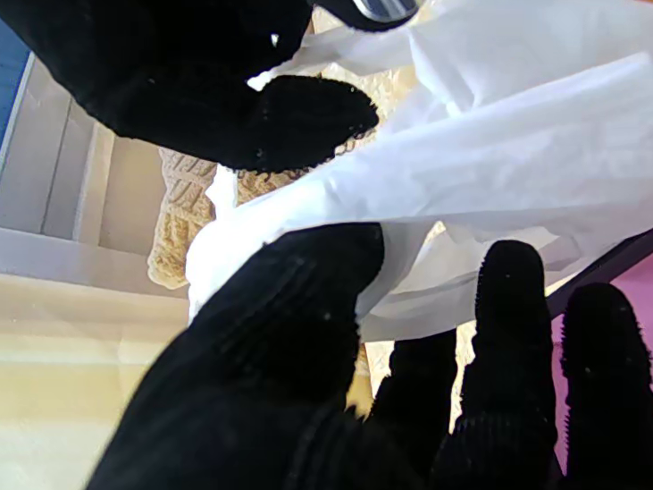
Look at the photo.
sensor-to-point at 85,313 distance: 36 centimetres
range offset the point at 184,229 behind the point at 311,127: 30 centimetres
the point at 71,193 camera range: 40 centimetres
